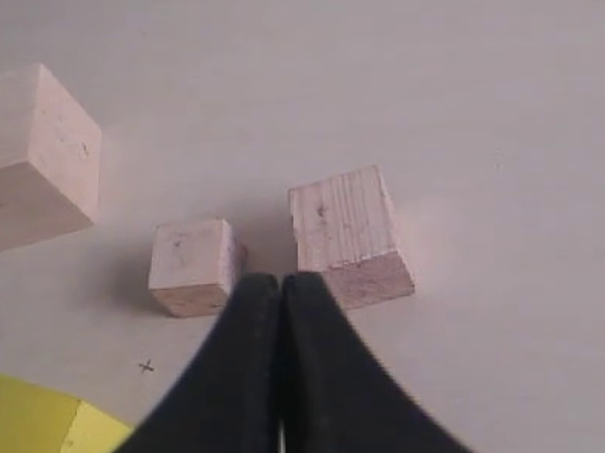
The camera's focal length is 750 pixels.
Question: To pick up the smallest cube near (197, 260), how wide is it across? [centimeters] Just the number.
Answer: 4.8

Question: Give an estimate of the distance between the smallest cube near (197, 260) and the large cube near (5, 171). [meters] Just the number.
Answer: 0.126

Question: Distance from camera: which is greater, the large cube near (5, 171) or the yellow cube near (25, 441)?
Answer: large cube

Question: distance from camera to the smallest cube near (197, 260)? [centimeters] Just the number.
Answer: 39.9

